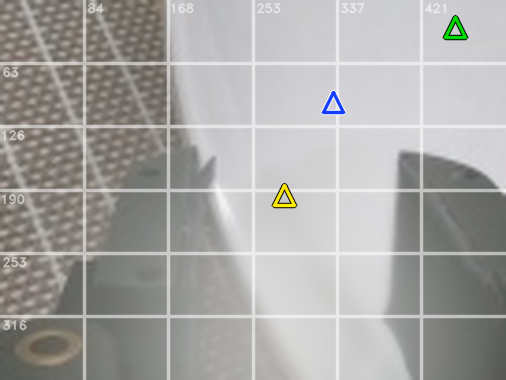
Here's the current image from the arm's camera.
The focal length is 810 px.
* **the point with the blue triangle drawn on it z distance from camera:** 142 millimeters
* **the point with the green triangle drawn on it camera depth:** 173 millimeters
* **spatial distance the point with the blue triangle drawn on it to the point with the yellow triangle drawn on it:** 29 millimeters
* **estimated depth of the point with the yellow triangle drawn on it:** 120 millimeters
